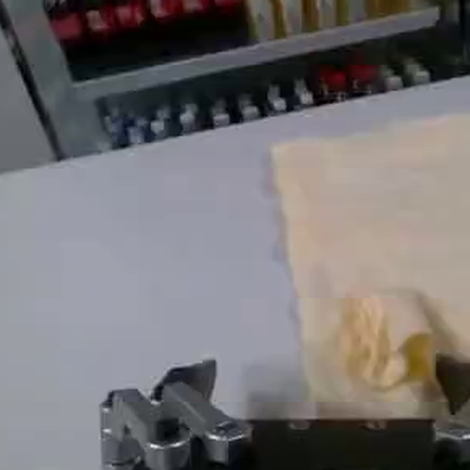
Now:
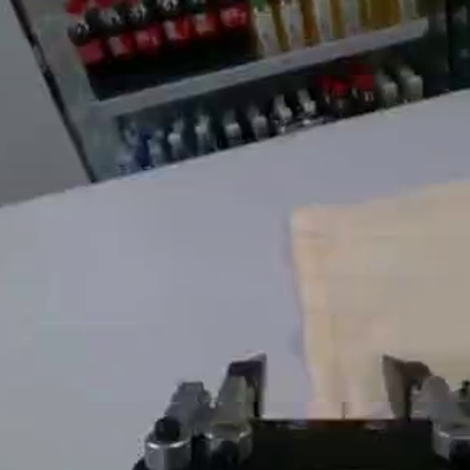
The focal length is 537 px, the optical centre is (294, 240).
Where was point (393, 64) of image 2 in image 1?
[398, 57]
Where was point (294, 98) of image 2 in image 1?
[289, 88]
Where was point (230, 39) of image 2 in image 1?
[222, 19]
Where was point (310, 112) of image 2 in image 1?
[306, 103]
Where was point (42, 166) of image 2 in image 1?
[19, 154]
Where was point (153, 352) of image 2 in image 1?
[65, 399]
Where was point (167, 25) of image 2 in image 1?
[152, 0]
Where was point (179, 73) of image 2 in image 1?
[164, 55]
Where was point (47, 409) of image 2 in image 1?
out of view
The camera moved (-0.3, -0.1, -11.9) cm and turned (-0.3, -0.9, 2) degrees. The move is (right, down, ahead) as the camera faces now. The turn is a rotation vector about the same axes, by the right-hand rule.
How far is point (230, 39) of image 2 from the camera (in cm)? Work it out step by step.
Same point in image 1: (222, 19)
Lens distortion: small
Without the rotation = (222, 19) rotated by (0.3, 0.9, -2) degrees = (223, 19)
Parallax in y = 19 - 39 = -20 px
Pixels from centre = 19 - 240 = -221 px
Depth = (focal length * move down - pixels from centre * move ahead) / parallax = (537 * (-0.1) - (-221) * (-11.9)) / (-20) = (-53.7 - 2629.9) / (-20) = -2683.6 / (-20) = 134.2 cm
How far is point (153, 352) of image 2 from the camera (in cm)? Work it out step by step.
Same point in image 1: (65, 399)
Lens distortion: small
Without the rotation = (65, 399) rotated by (0.3, 0.9, -2) degrees = (81, 403)
Parallax in x = 81 - 153 = -72 px
Pixels from centre = 81 - 294 = -213 px
Depth = (focal length * move right - pixels from centre * move ahead) / parallax = (537 * (-0.3) - (-213) * (-11.9)) / (-72) = (-161.1 - 2534.7) / (-72) = -2695.8 / (-72) = 37.4 cm
